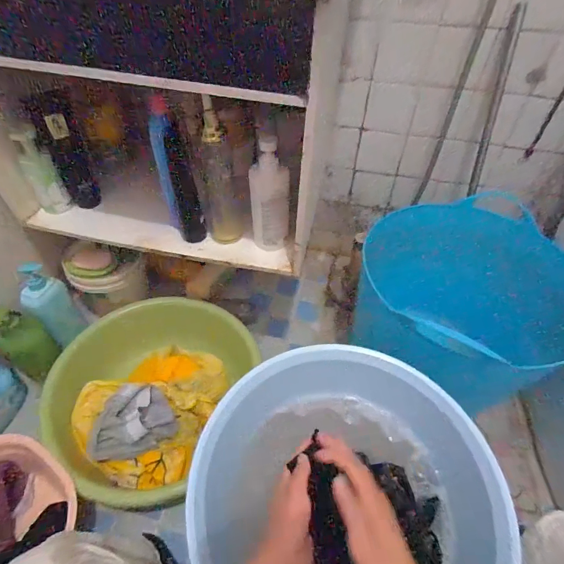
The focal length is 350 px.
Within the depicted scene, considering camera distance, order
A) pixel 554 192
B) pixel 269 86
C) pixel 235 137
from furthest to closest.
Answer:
1. pixel 554 192
2. pixel 235 137
3. pixel 269 86

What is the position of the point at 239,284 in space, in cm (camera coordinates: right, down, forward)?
(-11.7, 0.7, 96.6)

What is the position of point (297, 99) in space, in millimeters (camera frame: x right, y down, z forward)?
(17, -209, 399)

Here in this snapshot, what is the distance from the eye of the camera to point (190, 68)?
40.4cm

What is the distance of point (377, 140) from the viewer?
861mm

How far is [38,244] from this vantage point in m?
0.764

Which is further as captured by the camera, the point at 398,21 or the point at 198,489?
the point at 398,21

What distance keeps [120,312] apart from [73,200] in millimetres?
255

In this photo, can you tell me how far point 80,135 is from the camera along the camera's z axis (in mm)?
644

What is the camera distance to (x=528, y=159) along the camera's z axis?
2.748 feet

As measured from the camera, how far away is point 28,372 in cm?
78.1

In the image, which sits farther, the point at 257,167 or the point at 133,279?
the point at 133,279

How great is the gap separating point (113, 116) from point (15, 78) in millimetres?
144

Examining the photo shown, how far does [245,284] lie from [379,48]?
63.3 centimetres

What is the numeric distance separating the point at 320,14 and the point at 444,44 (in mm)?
258

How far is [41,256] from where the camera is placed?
2.534ft

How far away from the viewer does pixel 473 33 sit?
637 mm

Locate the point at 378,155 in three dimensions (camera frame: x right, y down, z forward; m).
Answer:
(0.247, -0.322, 0.890)

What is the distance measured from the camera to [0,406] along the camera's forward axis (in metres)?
0.719

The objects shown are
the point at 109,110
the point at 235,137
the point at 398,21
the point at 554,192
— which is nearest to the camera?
the point at 235,137

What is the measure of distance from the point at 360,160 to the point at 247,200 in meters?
0.441

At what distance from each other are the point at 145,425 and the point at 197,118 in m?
0.529
